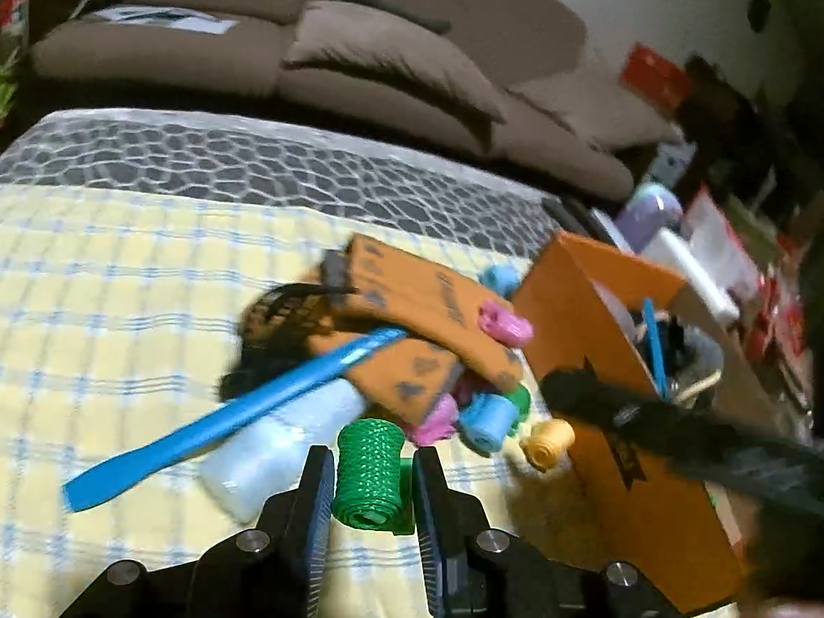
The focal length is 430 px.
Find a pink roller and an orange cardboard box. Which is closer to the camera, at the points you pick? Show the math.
Pink roller: at (500, 323), depth ≈ 26.1 cm
Orange cardboard box: at (658, 521), depth ≈ 20.5 cm
Comparison: 20.5 < 26.1
Closer: orange cardboard box
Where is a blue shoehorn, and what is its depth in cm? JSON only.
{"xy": [105, 480], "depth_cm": 16.4}
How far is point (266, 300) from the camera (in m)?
0.208
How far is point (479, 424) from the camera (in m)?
0.252
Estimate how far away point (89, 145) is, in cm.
33.1
